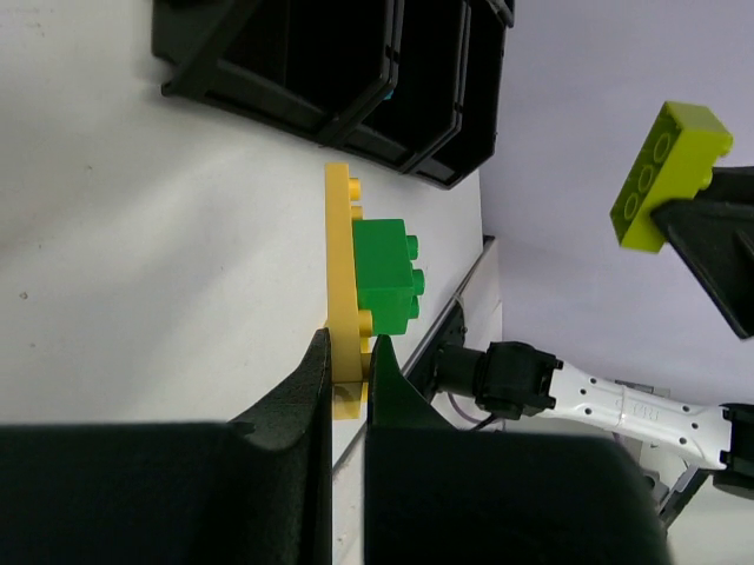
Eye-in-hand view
**Shove the lime-green brick at pixel column 670, row 175 toward the green brick at pixel column 384, row 277: does it go left or right in this picture?**
Left

**If the green brick at pixel column 384, row 277 and the lime-green brick at pixel column 670, row 175 exchange spots in this image, where does the green brick at pixel column 384, row 277 sit relative to the lime-green brick at pixel column 670, row 175, left or right?**
Right

